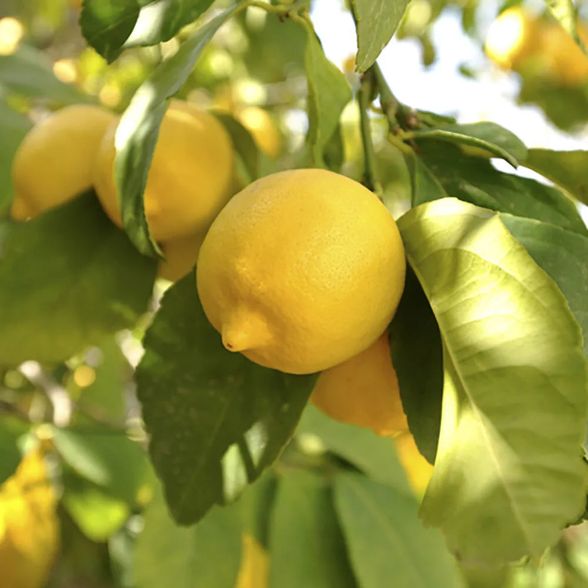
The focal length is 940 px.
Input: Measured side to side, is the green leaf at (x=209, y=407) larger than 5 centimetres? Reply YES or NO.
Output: YES
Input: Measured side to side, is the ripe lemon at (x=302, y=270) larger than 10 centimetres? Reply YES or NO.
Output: NO
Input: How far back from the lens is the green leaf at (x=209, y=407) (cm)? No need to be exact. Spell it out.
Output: thirty-three centimetres
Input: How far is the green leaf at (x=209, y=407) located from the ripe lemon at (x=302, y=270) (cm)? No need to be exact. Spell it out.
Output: eight centimetres
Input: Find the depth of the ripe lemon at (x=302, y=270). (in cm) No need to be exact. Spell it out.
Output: twenty-seven centimetres
